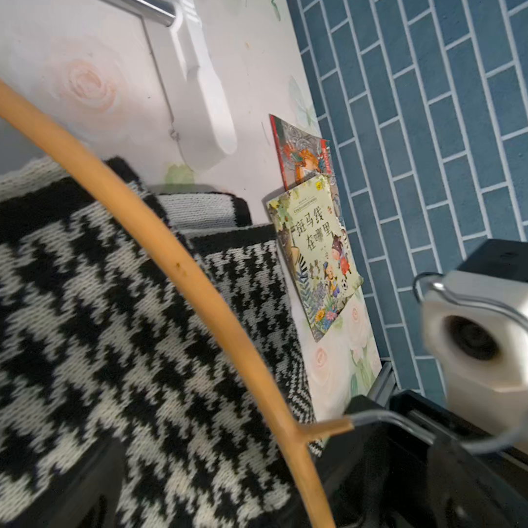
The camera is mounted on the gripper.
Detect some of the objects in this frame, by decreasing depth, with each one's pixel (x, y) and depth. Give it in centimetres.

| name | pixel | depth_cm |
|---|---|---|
| red children's book | [302, 155] | 50.1 |
| yellow children's book | [314, 243] | 46.7 |

